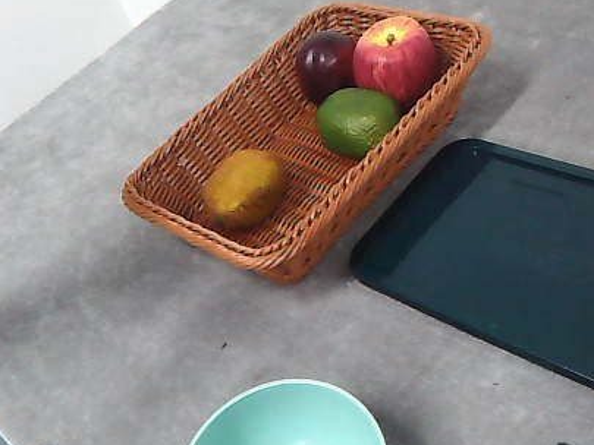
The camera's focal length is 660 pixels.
> If a detector's box slid from the red apple onto the golden fruit by mistake, did it slide left or right?
left
> In which direction, leftward or rightward from the camera, would a sideways sweep of the golden fruit bring it into contact with the green fruit at (355, 117)?
rightward
> Taking x to grow rightward, would the offset dx = x_object - x_centre for the red apple be positive or negative?
positive
> If this photo were flipped upside down, would the golden fruit appear above the red apple?
yes
